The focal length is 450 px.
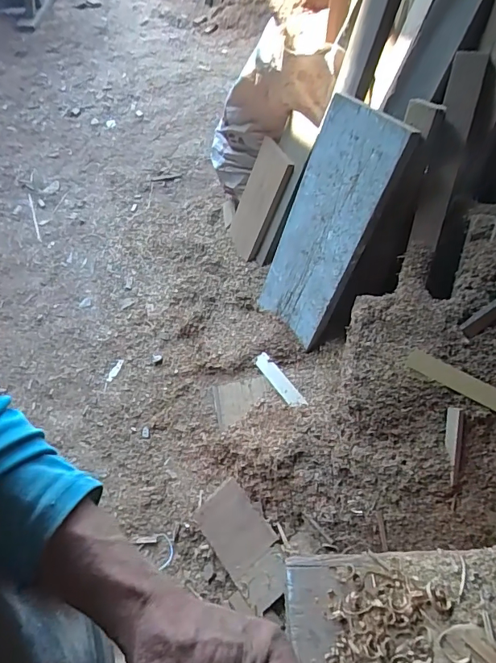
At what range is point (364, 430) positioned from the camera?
3.454 feet

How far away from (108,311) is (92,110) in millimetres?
1266

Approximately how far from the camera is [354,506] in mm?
1021

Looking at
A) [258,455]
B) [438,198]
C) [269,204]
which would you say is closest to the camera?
[438,198]

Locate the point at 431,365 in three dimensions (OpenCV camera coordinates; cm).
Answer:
(41.5, 7.8, 102.3)

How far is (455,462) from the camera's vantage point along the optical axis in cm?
98.5

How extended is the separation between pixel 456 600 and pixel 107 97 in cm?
248.1

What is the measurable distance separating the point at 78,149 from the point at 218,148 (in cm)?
78.6

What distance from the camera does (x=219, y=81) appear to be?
2.408 meters

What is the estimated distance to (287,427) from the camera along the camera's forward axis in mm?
1199

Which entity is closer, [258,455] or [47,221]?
[258,455]

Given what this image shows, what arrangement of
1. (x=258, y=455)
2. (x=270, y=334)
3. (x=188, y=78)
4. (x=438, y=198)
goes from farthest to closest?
(x=188, y=78)
(x=270, y=334)
(x=258, y=455)
(x=438, y=198)

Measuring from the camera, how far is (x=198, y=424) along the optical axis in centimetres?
127.7

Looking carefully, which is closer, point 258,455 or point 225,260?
point 258,455

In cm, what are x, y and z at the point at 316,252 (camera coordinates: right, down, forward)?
(18.9, -21.5, 123.7)

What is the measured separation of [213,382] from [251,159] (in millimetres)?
780

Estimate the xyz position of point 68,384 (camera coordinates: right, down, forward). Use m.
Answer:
(-0.551, 0.162, 1.389)

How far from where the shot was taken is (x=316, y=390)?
1250mm

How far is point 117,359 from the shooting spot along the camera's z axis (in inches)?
56.35

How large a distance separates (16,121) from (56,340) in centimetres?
128.7

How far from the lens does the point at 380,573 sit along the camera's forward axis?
0.492 metres

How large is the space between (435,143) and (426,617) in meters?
0.931
